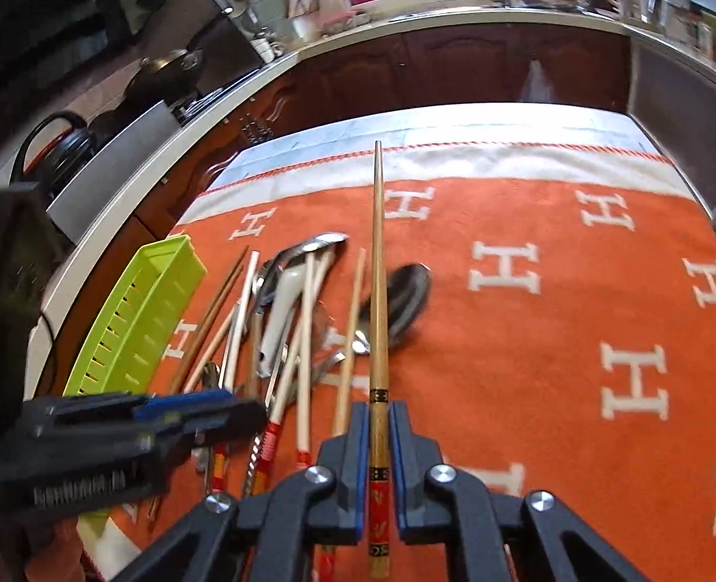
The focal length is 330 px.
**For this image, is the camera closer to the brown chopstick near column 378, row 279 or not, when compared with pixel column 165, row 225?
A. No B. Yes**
B.

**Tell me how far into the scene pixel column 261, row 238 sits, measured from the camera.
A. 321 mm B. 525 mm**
A.

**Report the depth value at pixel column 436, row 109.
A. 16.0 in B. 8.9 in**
A.

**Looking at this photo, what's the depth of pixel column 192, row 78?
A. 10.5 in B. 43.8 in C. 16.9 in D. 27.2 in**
D.

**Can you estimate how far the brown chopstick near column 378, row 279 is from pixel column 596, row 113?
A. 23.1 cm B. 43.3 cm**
B.

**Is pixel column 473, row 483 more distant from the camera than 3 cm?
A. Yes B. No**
A.

